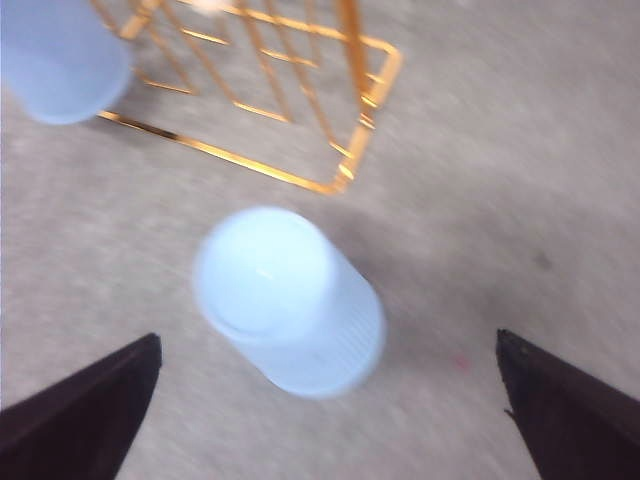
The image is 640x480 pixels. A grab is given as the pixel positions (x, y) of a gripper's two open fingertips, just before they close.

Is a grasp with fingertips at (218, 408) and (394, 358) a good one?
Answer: No

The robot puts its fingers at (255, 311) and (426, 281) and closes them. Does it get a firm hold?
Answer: No

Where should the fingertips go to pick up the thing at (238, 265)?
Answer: [[228, 365], [357, 245]]

